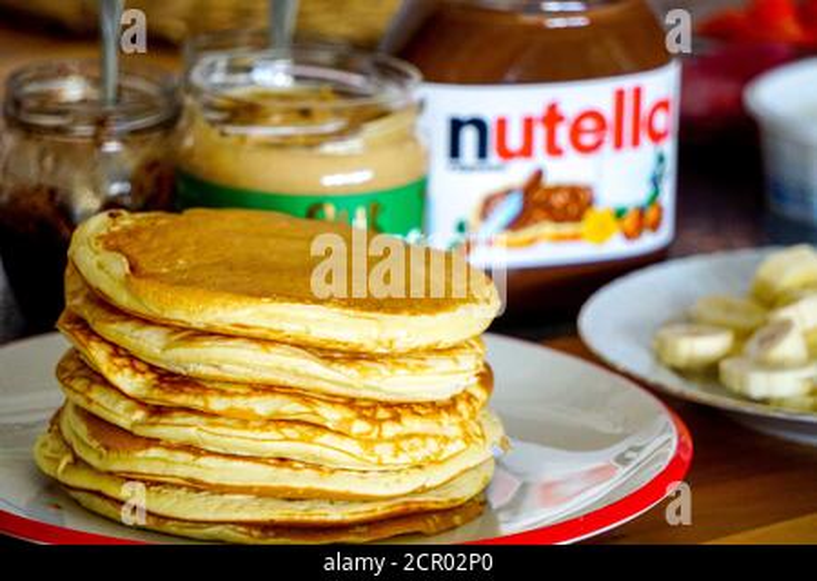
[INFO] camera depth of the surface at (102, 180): 0.811 m
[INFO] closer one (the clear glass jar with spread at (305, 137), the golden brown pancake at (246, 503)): the golden brown pancake
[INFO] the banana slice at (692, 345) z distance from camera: 0.793 m
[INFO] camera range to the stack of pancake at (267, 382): 0.658 m
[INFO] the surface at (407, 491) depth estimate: 0.672 m
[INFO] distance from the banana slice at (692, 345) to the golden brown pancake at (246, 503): 0.188 m
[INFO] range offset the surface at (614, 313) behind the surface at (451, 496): 0.155 m
